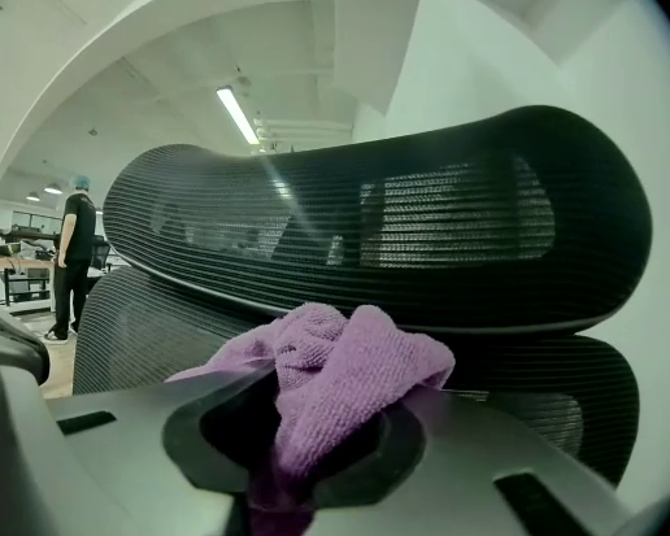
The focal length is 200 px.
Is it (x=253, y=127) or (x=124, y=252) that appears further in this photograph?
(x=253, y=127)

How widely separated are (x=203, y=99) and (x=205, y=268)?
11.459 feet

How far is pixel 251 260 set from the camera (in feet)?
0.374

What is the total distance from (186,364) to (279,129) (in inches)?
117.46

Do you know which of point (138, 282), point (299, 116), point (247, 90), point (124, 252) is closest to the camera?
point (124, 252)

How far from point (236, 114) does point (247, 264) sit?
290.2 centimetres

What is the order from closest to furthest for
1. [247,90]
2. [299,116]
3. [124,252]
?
1. [124,252]
2. [247,90]
3. [299,116]

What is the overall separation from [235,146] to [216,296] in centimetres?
423.5

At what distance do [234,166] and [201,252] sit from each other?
74mm

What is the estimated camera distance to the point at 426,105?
0.265m

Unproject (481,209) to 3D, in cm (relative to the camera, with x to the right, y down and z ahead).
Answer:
(7.6, -2.9, 8.9)

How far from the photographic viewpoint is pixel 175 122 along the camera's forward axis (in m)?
2.174

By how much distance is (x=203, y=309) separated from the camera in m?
0.134

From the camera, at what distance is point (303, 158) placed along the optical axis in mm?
131

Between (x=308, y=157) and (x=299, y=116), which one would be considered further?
(x=299, y=116)

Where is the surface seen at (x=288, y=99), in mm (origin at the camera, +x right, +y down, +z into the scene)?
(-537, -2295, 2111)

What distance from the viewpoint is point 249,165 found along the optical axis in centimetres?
13.2

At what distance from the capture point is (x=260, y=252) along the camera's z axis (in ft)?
0.376

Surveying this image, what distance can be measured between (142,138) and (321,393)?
4821mm

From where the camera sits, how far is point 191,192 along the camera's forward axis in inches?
4.86

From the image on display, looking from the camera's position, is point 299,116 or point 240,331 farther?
point 299,116

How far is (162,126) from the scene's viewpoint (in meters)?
2.139

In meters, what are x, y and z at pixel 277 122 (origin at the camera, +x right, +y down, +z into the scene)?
(-0.698, -1.931, 2.152)
